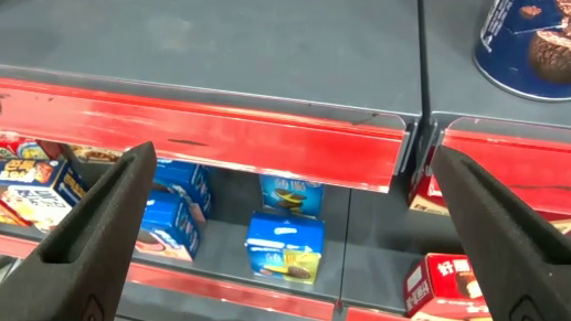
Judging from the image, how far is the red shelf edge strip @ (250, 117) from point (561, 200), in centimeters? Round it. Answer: 17 centimeters
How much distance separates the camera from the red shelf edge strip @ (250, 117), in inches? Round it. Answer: 8 inches
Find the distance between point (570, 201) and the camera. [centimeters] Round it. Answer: 20 centimeters
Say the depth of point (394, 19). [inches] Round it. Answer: 10 inches
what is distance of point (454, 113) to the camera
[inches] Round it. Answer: 8 inches
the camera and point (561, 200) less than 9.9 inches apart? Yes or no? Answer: yes
